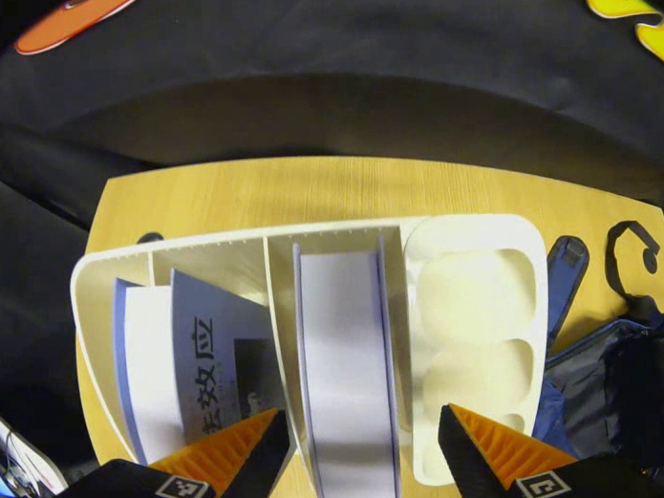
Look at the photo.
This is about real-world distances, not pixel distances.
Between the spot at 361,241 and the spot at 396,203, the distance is 8 inches.
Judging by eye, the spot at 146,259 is 7 inches from the camera.
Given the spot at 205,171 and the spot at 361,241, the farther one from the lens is the spot at 205,171.
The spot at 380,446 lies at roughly 4 inches from the camera.
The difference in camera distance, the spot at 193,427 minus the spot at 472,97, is -6 inches.
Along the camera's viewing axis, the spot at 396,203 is 14 inches out.
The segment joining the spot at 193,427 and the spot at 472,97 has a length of 14 inches.
